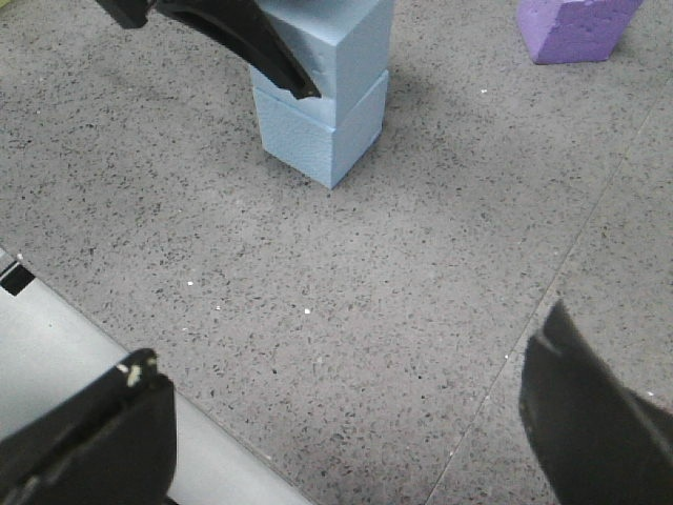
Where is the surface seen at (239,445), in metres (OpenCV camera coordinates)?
(-0.049, 0.107, 0.271)

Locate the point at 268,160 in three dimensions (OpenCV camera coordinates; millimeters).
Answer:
(-45, -55, 360)

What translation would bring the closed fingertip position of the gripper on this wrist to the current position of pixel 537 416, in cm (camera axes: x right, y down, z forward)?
(3.9, 0.4, -1.0)

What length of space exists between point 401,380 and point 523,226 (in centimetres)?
13.1

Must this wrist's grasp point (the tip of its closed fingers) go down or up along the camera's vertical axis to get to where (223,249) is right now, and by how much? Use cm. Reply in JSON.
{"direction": "up", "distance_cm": 2.6}

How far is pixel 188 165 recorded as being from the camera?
0.356 meters

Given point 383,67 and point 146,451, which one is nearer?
point 146,451

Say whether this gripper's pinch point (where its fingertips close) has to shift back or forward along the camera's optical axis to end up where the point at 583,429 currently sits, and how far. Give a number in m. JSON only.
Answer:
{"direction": "back", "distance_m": 0.027}

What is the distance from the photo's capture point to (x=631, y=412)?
0.266 ft

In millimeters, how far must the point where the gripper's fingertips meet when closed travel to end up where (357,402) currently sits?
176

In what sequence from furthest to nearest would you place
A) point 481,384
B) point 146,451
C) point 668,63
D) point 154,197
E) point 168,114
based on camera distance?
point 668,63 → point 168,114 → point 154,197 → point 481,384 → point 146,451

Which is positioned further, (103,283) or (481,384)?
(103,283)

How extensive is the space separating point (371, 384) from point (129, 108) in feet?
0.853

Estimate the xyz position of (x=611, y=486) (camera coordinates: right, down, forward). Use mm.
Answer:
(43, 38, 82)

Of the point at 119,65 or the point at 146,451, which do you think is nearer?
the point at 146,451

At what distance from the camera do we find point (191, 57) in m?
0.405

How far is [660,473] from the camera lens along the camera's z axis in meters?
0.068

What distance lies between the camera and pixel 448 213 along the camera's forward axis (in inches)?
13.44

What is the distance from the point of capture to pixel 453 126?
1.237 ft

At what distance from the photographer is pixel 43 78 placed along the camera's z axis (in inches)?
15.39

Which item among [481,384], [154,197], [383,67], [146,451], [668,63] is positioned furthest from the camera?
[668,63]

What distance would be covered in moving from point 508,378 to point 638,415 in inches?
8.75

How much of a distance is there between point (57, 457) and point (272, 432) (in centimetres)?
21.2

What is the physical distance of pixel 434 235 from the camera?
0.333 m

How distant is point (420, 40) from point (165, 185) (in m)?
0.232

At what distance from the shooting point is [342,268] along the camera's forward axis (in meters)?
0.321

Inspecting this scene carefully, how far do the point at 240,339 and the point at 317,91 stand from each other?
145 millimetres
